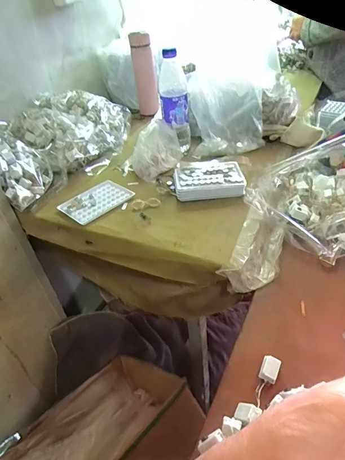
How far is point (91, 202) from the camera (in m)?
0.675
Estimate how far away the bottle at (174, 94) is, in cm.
78.3
